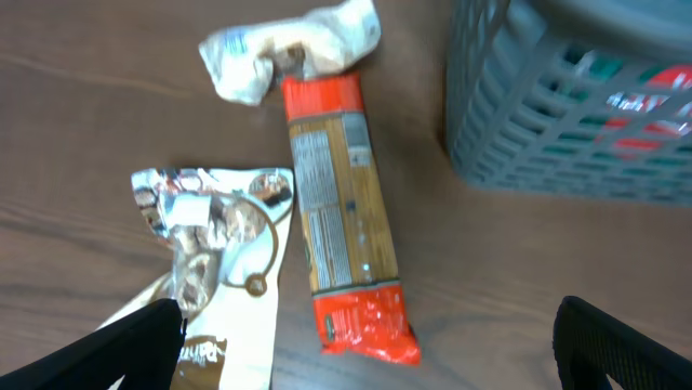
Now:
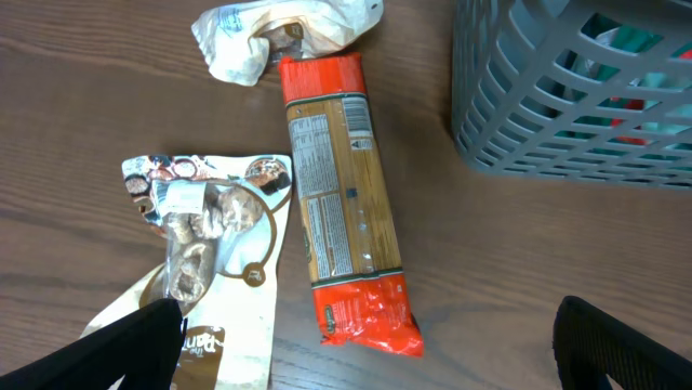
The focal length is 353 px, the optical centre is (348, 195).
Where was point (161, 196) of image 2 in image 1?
[168, 208]
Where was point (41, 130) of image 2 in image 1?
[53, 145]
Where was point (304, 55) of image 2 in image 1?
[306, 76]
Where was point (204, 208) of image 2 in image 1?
[210, 220]
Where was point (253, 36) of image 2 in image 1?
[258, 57]
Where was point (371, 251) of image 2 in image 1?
[369, 262]
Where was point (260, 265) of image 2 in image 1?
[261, 276]
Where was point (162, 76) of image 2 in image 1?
[170, 94]
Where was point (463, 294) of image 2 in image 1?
[458, 304]
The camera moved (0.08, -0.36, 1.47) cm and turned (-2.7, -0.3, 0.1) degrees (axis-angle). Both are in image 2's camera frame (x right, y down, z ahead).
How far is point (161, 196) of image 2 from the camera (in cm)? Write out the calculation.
Same point in image 1: (168, 208)
Lens distortion: small
With the camera's turn undone = (168, 208) rotated by (2.7, 0.3, -0.1) degrees = (170, 192)
Disparity in x = 170 - 161 = 9 px, too small to triangulate
Estimated depth ~ 31.5 cm
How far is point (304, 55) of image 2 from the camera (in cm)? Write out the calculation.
Same point in image 1: (306, 76)
Lens distortion: small
With the camera's turn undone = (306, 76) rotated by (2.7, 0.3, -0.1) degrees = (307, 57)
Disparity in x = 307 - 304 = 3 px, too small to triangulate
Estimated depth ~ 39.4 cm
